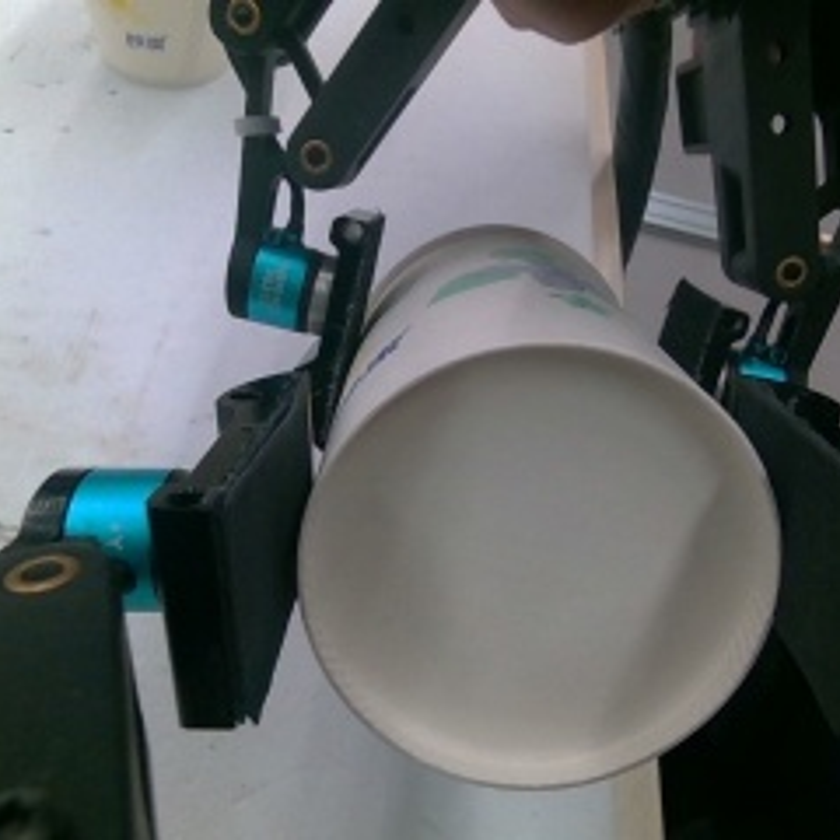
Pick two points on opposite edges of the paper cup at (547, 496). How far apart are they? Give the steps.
Physical size: about 5.1 cm
Edges: (340, 688), (679, 375)
Apparent size = sqrt((679 - 340)^2 + (688 - 375)^2) = 461 px
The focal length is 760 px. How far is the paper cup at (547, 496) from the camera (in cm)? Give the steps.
Depth = focal length * physical size / apparent size = 760 * 5.1 / 461 = 8.4 cm
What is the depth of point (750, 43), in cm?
11.4
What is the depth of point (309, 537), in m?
0.082
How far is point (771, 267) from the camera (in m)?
0.123
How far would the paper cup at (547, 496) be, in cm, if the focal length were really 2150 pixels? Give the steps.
Depth = focal length * physical size / apparent size = 2150 * 5.1 / 461 = 23.8 cm
